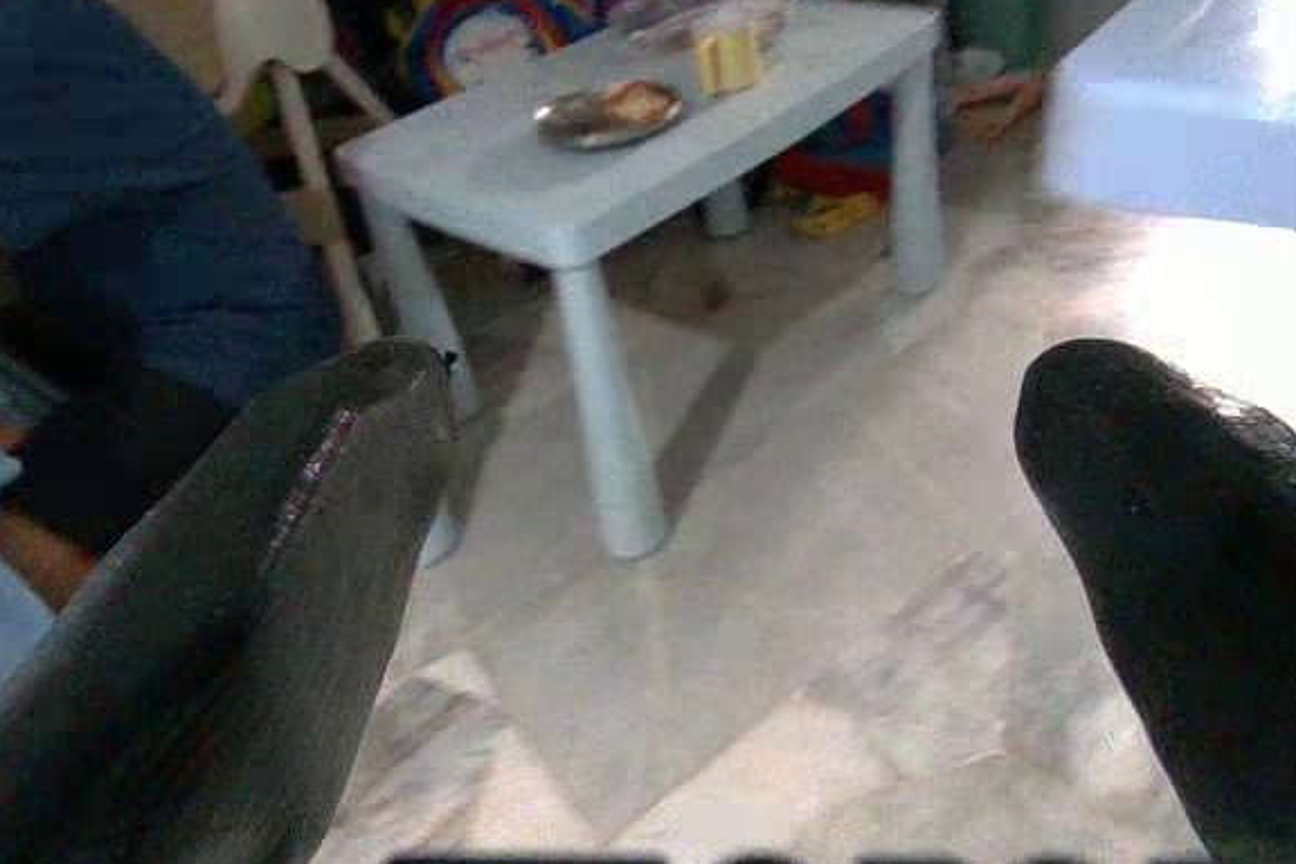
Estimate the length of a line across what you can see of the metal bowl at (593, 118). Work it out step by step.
True span ≈ 16.9 cm
Edge pixels: (541, 130), (682, 100)
Span in the image = sqrt((682 - 541)^2 + (130 - 100)^2) = 144 px
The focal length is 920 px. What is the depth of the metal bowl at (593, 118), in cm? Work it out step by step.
Distance = focal length * true span / span in the image = 920 * 16.9 / 144 = 108.0 cm
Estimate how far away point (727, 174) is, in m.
1.017
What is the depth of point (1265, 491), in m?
0.070
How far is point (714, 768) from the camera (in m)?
0.880
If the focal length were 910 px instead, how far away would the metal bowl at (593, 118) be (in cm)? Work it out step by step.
Distance = focal length * true span / span in the image = 910 * 16.9 / 144 = 106.8 cm
